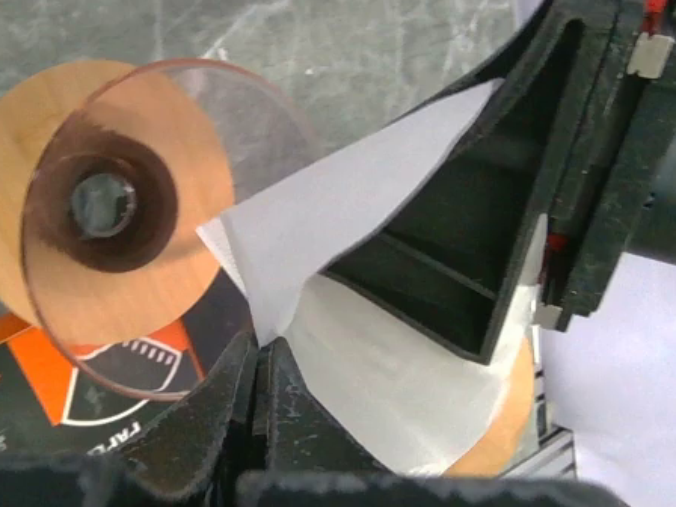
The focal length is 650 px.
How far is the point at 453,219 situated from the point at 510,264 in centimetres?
2.1

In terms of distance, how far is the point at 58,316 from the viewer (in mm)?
261

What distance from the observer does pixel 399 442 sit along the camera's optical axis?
186mm

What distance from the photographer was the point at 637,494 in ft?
2.459

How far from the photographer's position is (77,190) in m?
0.267

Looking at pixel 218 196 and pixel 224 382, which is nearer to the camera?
pixel 224 382

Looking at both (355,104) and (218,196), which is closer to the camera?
(218,196)

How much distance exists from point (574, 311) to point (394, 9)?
0.437m

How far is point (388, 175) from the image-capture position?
0.171m

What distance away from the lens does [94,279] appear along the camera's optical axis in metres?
0.269

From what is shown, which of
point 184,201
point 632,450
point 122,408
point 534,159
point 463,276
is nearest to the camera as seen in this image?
point 534,159

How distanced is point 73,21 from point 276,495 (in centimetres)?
42.3

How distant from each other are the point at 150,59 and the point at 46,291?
223 millimetres

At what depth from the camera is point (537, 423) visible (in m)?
0.766

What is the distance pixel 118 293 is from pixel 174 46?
0.741 ft

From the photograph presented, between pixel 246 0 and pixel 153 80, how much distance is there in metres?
0.220

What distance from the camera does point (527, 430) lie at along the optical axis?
74.4 centimetres

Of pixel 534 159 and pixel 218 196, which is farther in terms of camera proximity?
pixel 218 196

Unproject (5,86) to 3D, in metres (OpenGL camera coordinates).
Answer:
(-0.195, 0.098, -0.369)

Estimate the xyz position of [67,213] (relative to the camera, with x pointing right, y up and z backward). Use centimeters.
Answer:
(-11.4, 1.7, -26.6)

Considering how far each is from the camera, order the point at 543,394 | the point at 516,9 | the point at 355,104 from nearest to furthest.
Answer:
the point at 355,104 → the point at 516,9 → the point at 543,394

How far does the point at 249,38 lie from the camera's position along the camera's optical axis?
47.5 cm

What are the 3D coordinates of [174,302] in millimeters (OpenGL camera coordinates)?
(-75, -22, -293)
